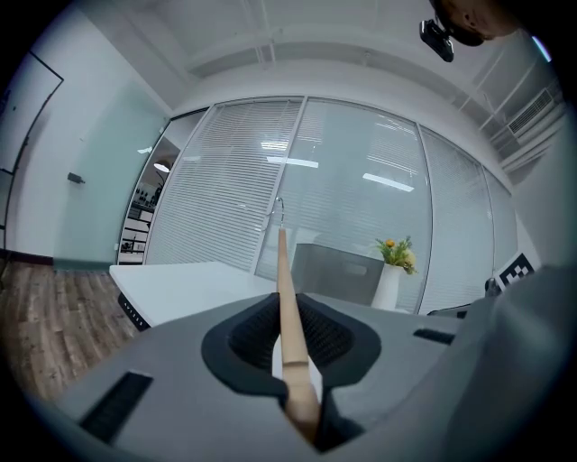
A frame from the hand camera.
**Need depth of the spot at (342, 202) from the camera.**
789 millimeters

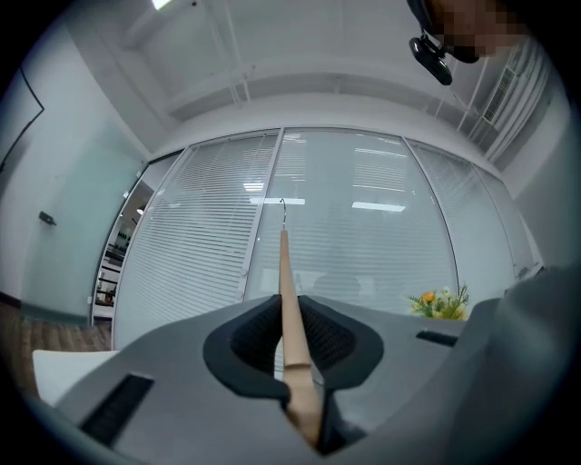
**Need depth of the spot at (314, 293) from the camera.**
518 millimeters

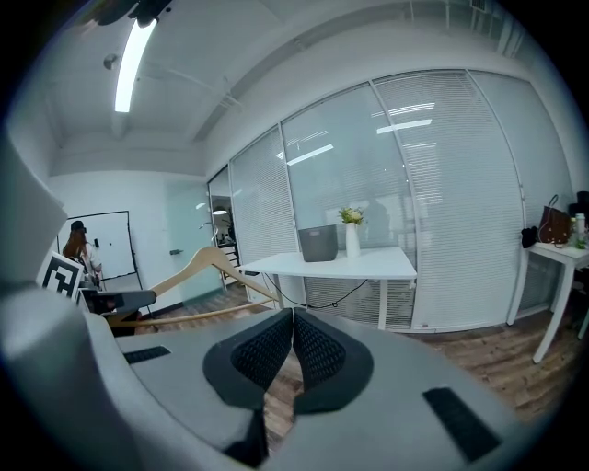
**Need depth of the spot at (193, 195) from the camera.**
2351 millimeters

